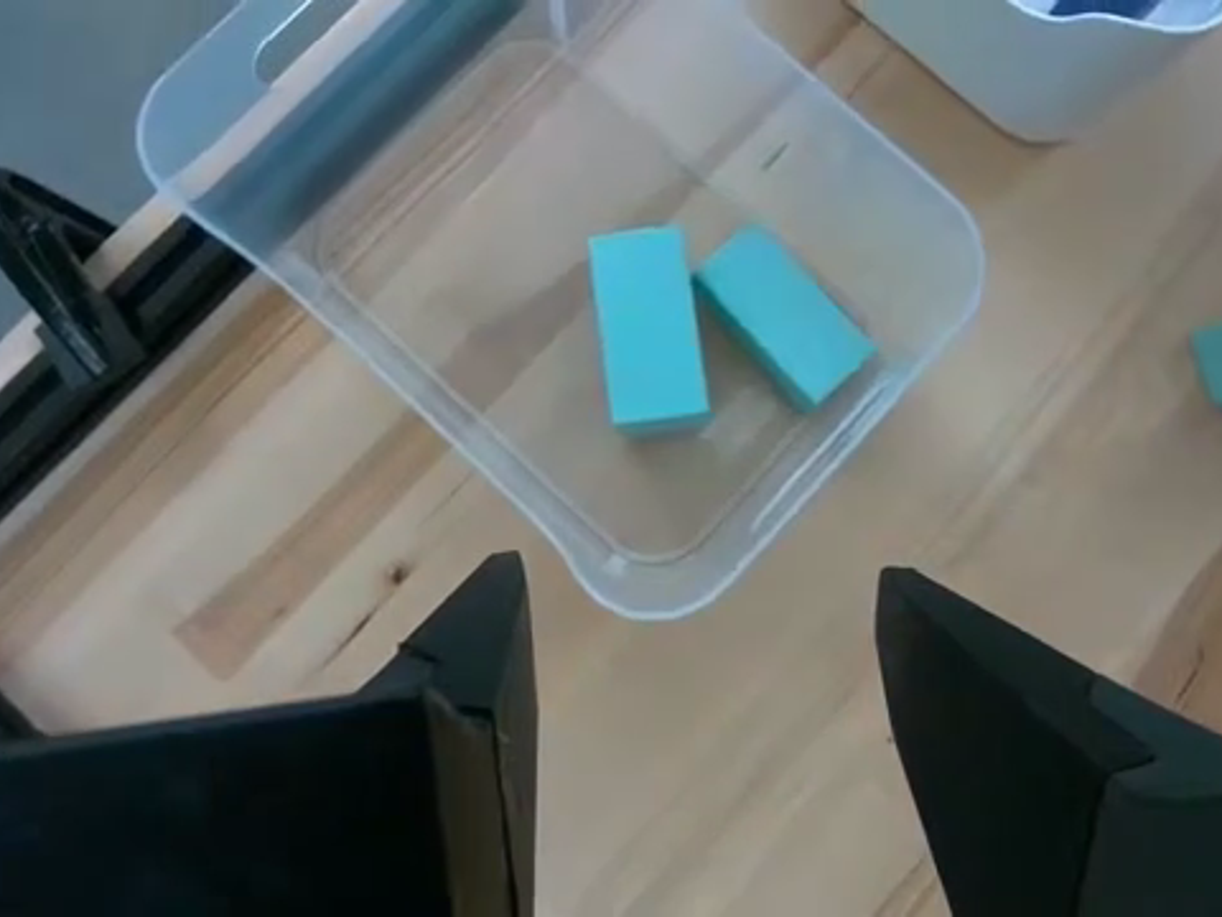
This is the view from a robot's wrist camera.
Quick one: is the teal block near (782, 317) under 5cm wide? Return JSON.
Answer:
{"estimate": true}
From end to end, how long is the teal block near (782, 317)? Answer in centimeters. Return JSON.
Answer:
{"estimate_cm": 5.9}
